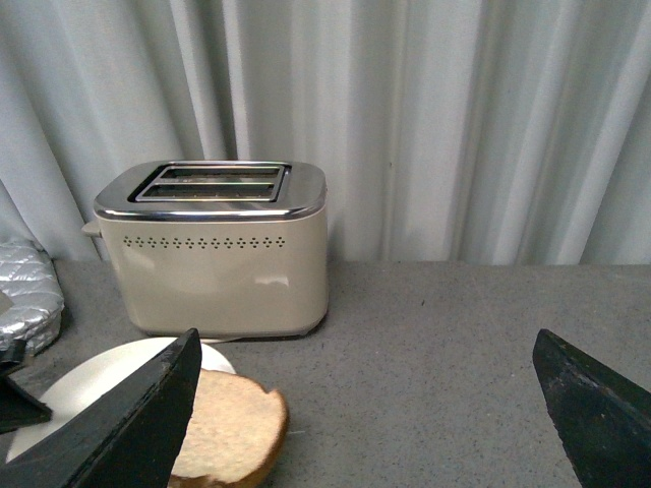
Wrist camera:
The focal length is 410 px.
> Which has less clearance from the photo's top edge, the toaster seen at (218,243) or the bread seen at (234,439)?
the toaster
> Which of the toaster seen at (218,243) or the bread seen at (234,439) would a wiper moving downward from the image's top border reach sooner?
the toaster
